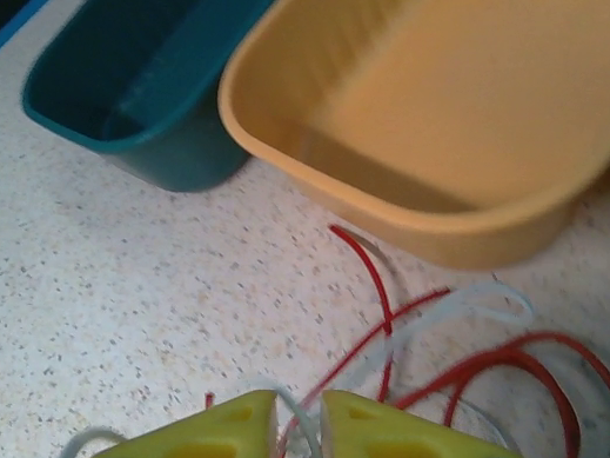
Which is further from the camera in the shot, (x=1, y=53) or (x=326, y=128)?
(x=1, y=53)

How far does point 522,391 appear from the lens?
0.557 ft

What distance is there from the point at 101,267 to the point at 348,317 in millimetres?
164

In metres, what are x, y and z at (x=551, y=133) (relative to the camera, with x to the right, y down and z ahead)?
(0.111, -0.043, 0.210)

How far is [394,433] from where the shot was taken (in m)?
0.071

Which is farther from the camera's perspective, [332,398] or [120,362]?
[120,362]

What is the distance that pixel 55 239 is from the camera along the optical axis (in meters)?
0.310

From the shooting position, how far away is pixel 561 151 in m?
0.204

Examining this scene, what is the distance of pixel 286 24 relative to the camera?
0.229 m

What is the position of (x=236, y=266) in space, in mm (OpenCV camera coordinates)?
(-36, 20, 244)

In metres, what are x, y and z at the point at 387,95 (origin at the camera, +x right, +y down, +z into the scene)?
(0.045, -0.073, 0.257)

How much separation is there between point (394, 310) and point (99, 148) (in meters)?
0.162

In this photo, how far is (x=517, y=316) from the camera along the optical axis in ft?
0.599

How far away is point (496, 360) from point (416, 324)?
35 mm

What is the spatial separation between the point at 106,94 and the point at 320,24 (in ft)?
0.587

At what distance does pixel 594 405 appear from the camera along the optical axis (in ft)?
0.525

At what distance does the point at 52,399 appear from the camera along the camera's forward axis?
24.6 cm

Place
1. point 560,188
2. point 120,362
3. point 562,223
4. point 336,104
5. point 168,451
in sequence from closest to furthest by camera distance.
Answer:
1. point 168,451
2. point 560,188
3. point 562,223
4. point 120,362
5. point 336,104

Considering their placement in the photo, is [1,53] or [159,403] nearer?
[159,403]

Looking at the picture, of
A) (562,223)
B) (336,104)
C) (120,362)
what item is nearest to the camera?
(562,223)

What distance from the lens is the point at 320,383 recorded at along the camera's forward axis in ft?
0.643

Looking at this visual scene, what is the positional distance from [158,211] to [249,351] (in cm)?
11.7

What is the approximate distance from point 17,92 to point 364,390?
43.7 cm
